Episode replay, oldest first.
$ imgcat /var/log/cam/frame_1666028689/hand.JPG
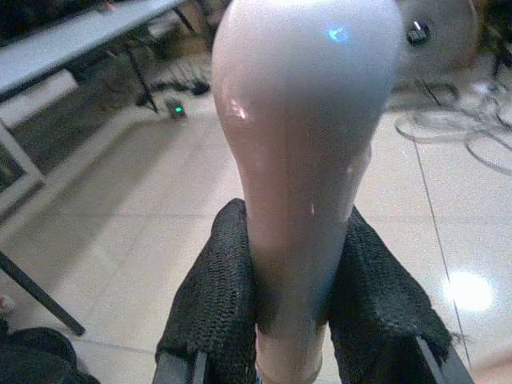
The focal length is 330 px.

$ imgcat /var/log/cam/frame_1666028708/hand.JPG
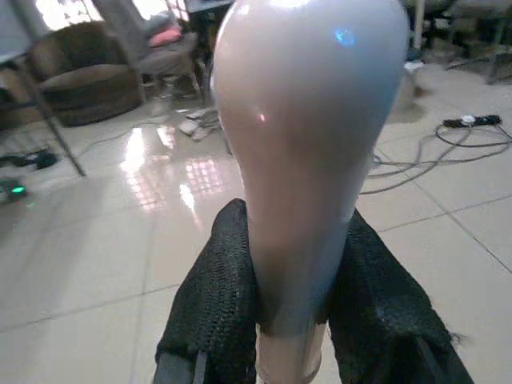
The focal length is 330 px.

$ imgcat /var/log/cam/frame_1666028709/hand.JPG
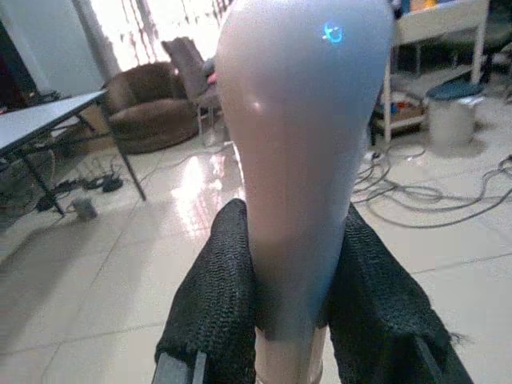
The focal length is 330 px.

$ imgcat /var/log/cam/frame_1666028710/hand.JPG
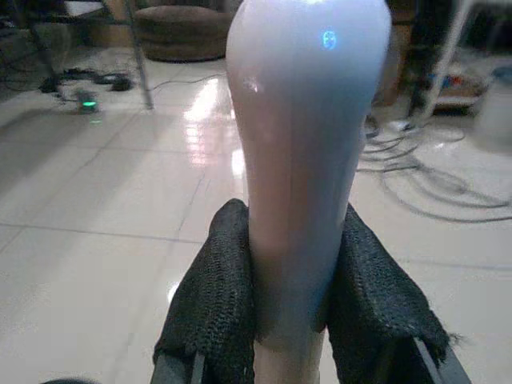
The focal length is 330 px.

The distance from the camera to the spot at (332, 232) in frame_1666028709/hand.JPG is 0.061 m.
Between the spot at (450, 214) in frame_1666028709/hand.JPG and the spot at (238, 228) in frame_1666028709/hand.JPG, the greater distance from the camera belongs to the spot at (450, 214) in frame_1666028709/hand.JPG.
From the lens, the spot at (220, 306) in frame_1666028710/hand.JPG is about 0.056 m away.
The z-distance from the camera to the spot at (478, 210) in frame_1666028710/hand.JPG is 1.058 m.
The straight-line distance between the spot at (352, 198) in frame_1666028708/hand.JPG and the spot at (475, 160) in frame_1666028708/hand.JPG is 1.412 m.
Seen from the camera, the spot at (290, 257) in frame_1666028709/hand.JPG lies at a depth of 0.062 m.
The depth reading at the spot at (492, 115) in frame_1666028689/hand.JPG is 1.307 m.
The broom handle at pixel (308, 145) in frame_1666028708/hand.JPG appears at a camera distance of 0.069 m.
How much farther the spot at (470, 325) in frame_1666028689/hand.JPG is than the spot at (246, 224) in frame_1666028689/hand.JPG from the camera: 0.682 m.
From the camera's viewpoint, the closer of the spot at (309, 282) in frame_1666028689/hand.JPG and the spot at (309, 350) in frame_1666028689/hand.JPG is the spot at (309, 282) in frame_1666028689/hand.JPG.
